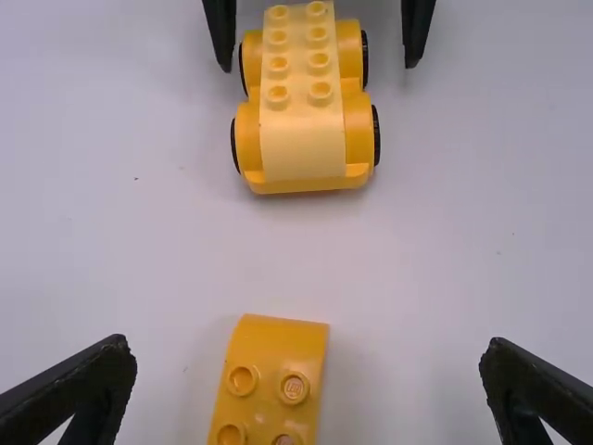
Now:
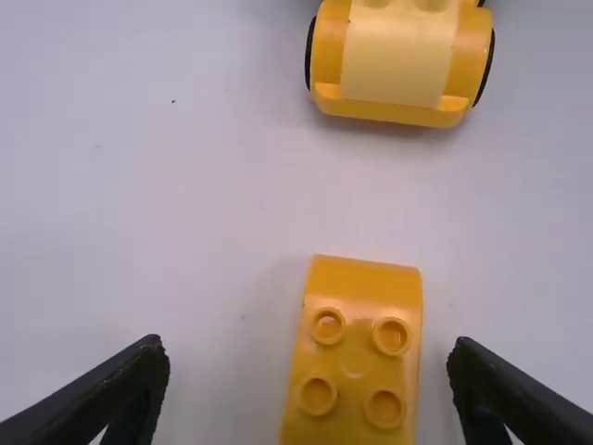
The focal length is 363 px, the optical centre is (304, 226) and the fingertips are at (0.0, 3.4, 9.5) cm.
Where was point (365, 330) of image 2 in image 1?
[273, 382]
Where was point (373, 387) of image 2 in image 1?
[275, 431]
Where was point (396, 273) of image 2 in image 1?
[303, 330]
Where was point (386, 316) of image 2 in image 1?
[291, 369]
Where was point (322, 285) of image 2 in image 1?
[242, 343]
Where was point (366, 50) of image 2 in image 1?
[277, 143]
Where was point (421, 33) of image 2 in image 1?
[316, 124]
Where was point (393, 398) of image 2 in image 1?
[292, 439]
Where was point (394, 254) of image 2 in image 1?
[314, 310]
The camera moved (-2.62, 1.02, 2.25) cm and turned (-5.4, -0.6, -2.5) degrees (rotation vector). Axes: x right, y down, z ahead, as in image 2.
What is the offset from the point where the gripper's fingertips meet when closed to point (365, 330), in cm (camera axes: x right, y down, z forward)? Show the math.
Same point in image 1: (273, 382)
Lens distortion: small
With the camera's turn undone = (273, 382) rotated by (5.4, 0.6, 2.5) degrees = (272, 341)
Disparity in x = 272 − 365 = -93 px
Pixels from centre = 272 − 304 = -32 px
Depth = (focal length × move right − pixels from centre × move ahead) ÷ disparity = (363 × (-2.62) − (-32) × 2.25) ÷ (-93) = (-951.06 − (-72)) ÷ (-93) = -879.06 ÷ (-93) = 9.5 cm
Right of the camera = (x − centre x) × depth ÷ focal length = (365 − 304) × 9.5 ÷ 363 = 1.6 cm
Down from the camera = (y − centre y) × depth ÷ focal length = (330 − 226) × 9.5 ÷ 363 = 2.7 cm
Offset = (right, down, depth) − fingertips = (1.6, 2.7, 9.5) − (0.0, 3.4, 9.5) = (1.6, -0.7, 0.0) cm
Between the fingers? yes
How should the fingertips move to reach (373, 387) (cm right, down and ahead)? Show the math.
Same point in image 1: (275, 431)
Lens distortion: small
With the camera's turn undone = (275, 431) rotated by (5.4, 0.6, 2.5) degrees = (272, 387)
Disparity in x = 272 − 373 = -101 px
Pixels from centre = 272 − 304 = -32 px
Depth = (focal length × move right − pixels from centre × move ahead) ÷ disparity = (363 × (-2.62) − (-32) × 2.25) ÷ (-101) = (-951.06 − (-72)) ÷ (-101) = -879.06 ÷ (-101) = 8.7 cm
Right of the camera = (x − centre x) × depth ÷ focal length = (373 − 304) × 8.7 ÷ 363 = 1.7 cm
Down from the camera = (y − centre y) × depth ÷ focal length = (387 − 226) × 8.7 ÷ 363 = 3.9 cm
Offset = (right, down, depth) − fingertips = (1.7, 3.9, 8.7) − (0.0, 3.4, 9.5) = (1.7, 0.5, -0.8) cm
Between the fingers? yes
